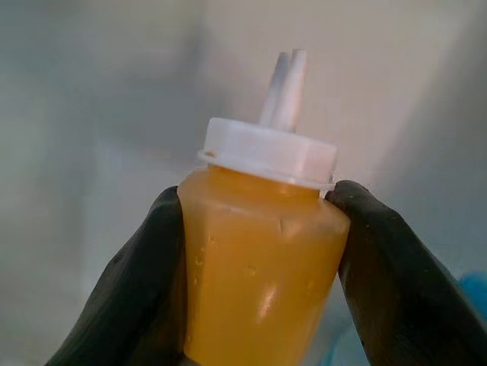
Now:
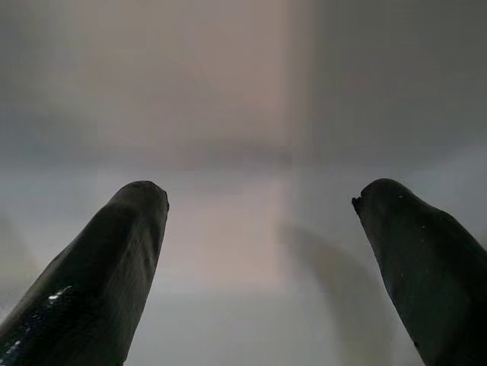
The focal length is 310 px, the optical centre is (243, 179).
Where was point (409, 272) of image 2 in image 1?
on the gripper
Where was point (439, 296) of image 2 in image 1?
on the gripper
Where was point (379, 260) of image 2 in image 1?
on the gripper
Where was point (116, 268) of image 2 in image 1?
on the gripper
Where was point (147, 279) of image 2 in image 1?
on the gripper
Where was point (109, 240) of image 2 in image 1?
on the gripper
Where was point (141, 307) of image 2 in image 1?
on the gripper
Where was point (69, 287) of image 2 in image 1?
on the gripper
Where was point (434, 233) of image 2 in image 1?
on the gripper
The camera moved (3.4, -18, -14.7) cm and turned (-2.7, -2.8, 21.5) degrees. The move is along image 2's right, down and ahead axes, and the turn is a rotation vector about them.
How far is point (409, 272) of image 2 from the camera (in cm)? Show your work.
Same point in image 1: it moves with the camera, so can't triangulate
Depth ≈ 7.4 cm
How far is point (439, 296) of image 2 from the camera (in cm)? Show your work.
Same point in image 1: it moves with the camera, so can't triangulate
Depth ≈ 6.5 cm
